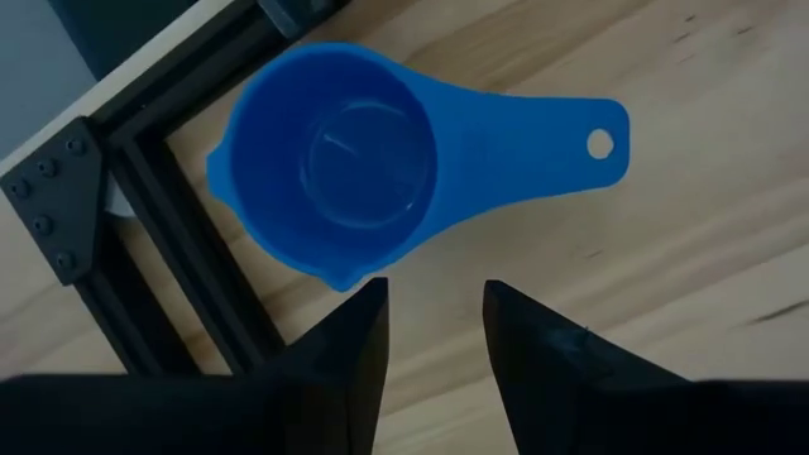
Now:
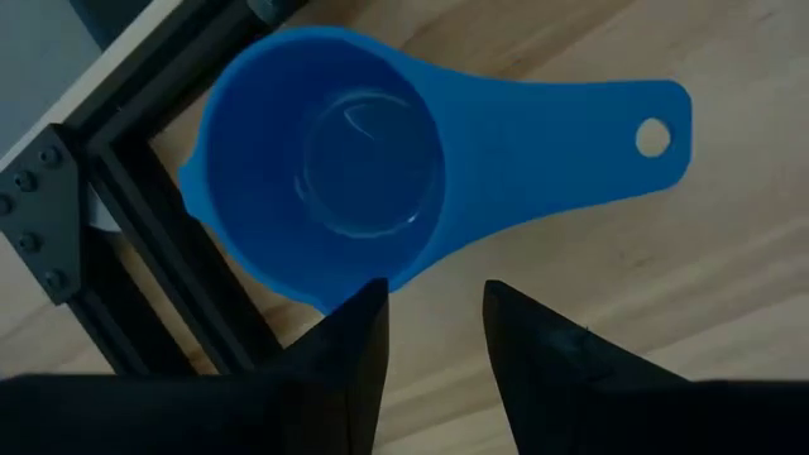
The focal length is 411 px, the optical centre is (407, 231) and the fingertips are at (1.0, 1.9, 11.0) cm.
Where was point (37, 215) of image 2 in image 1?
[56, 199]
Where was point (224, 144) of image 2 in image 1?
[252, 137]
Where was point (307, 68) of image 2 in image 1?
[325, 77]
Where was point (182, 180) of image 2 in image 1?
[209, 166]
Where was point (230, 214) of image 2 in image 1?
[253, 197]
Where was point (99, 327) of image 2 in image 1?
[103, 308]
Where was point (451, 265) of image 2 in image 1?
[434, 254]
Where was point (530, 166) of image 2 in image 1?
[505, 161]
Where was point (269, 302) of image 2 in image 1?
[268, 289]
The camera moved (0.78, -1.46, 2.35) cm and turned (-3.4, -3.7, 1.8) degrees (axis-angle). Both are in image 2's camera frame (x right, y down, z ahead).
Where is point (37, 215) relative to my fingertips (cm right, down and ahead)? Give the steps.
In image 1: (56, 199)
Lens distortion: small
Without the rotation = (56, 199) rotated by (3.4, 3.7, -1.8) degrees = (97, 187)
Disparity in x = 97 − 37 = 60 px
Pixels from centre = 97 − 407 = -310 px
Depth = (focal length × move right − pixels from centre × move ahead) / disparity = (411 × 0.78 − (-310) × 2.35) / 60 = (320.58 − (-728.5)) / 60 = 1049.08 / 60 = 17.5 cm
Right of the camera ≈ -16.0 cm
Down from the camera ≈ -0.7 cm
Offset = (right, down, depth) − fingertips = (-16.0, -0.7, 17.5) − (1.0, 1.9, 11.0) = (-17.0, -2.6, 6.5) cm
Between the fingers? no
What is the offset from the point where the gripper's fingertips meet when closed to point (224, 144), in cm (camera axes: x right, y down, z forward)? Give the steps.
In image 1: (252, 137)
Lens distortion: small
Without the rotation = (252, 137) rotated by (3.4, 3.7, -1.8) degrees = (276, 118)
Disparity in x = 276 − 224 = 52 px
Pixels from centre = 276 − 407 = -131 px
Depth = (focal length × move right − pixels from centre × move ahead) / disparity = (411 × 0.78 − (-131) × 2.35) / 52 = (320.58 − (-307.85)) / 52 = 628.43 / 52 = 12.1 cm
Right of the camera = (x − centre x) × depth / focal length = (224 − 407) × 12.1 / 411 = -5.4 cm
Down from the camera = (y − centre y) × depth / focal length = (144 − 231) × 12.1 / 411 = -2.6 cm
Offset = (right, down, depth) − fingertips = (-5.4, -2.6, 12.1) − (1.0, 1.9, 11.0) = (-6.4, -4.5, 1.1) cm
Between the fingers? no
